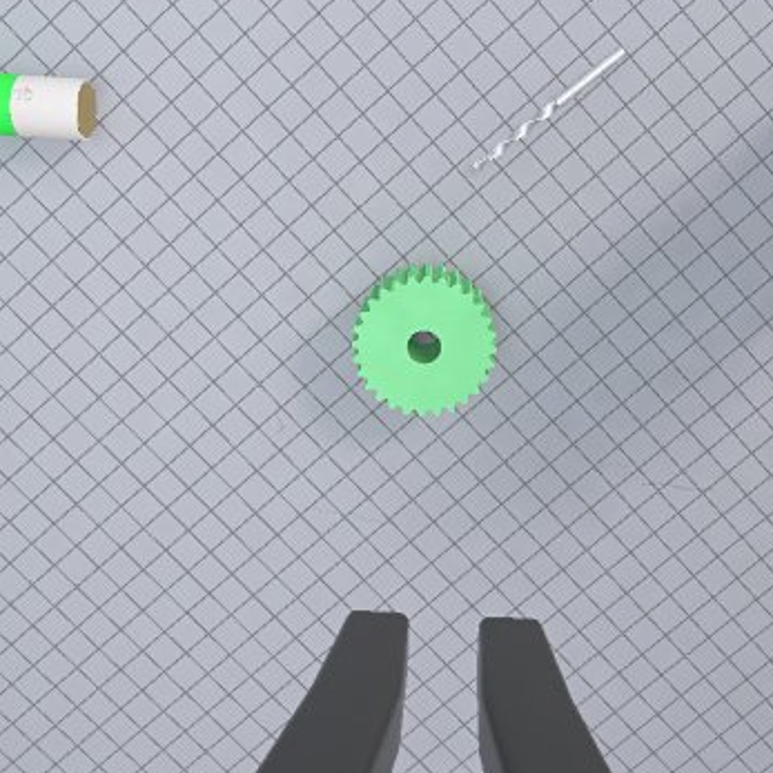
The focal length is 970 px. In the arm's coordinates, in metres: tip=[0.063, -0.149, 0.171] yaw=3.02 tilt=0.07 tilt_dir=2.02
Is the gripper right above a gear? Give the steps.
Gear: pixel (415, 361)
Where the gripper would land: (435, 324)
Error right in the picture ~ -0.006 m
Error up in the picture ~ -0.012 m
Picture right, in the arm's axes = (cos(yaw), sin(yaw)) = (cos(3.02), sin(3.02)) = (-0.993, 0.121)
Picture up, in the arm's axes = (-sin(yaw), cos(yaw)) = (-0.121, -0.993)
Move = error right * picture right + error up * picture up = -0.006 * (-0.993, 0.121) + (-0.012) * (-0.121, -0.993) = (0.007, 0.011) m
Target = tip + move = (0.063, -0.149) + (0.007, 0.011) = (0.070, -0.138) m
Length of the move = sqrt(0.007**2 + 0.011**2) = 0.013 m
Lined up (within 0.02 m)? 0.013 < 0.02, so yes
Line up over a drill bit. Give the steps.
Drill bit: pixel (555, 103)
Where the gripper would land: (435, 324)
Error right in the picture ~ 0.035 m
Error up in the picture ~ 0.066 m
Picture right, in the arm's axes = (cos(yaw), sin(yaw)) = (cos(3.02), sin(3.02)) = (-0.993, 0.121)
Picture up, in the arm's axes = (-sin(yaw), cos(yaw)) = (-0.121, -0.993)
Move = error right * picture right + error up * picture up = 0.035 * (-0.993, 0.121) + 0.066 * (-0.121, -0.993) = (-0.043, -0.061) m
Target = tip + move = (0.063, -0.149) + (-0.043, -0.061) = (0.020, -0.210) m
Length of the move = sqrt((-0.043)**2 + (-0.061)**2) = 0.075 m
Lined up before the move (within 0.02 m)? 0.075 >= 0.02, so no
